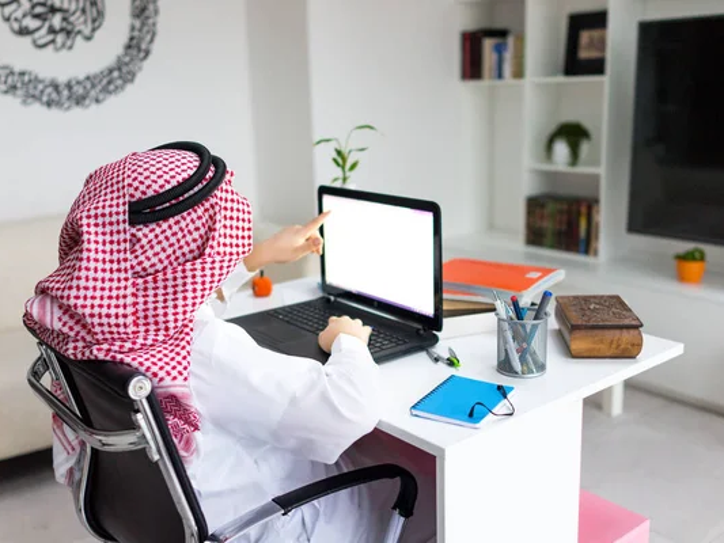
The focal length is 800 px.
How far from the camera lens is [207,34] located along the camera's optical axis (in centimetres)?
374

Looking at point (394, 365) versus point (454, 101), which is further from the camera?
point (454, 101)

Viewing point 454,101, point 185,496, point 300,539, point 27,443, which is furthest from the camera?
point 454,101

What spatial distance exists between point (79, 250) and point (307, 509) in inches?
24.7

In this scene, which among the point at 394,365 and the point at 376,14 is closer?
the point at 394,365

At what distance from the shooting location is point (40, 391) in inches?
54.8

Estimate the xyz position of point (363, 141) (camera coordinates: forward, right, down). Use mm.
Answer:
(3789, 6, -615)

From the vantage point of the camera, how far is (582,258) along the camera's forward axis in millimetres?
3614

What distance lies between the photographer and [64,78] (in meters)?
3.34

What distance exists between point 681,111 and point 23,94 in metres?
2.65

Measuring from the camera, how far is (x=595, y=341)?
63.9 inches

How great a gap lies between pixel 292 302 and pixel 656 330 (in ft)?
5.68

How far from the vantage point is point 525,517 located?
1533mm

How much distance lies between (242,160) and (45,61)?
40.8 inches

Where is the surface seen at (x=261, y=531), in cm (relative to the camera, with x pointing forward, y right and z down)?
(141, -18, 46)

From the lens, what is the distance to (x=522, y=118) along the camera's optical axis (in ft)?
13.3

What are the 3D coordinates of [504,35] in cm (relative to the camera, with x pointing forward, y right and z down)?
(398, 71, -117)

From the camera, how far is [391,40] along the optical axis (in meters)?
3.79

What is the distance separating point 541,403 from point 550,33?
106 inches

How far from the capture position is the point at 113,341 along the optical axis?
118 centimetres

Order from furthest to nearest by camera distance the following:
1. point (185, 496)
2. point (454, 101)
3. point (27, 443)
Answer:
point (454, 101) > point (27, 443) > point (185, 496)

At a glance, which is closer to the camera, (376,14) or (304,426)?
(304,426)

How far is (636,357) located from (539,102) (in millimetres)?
2340
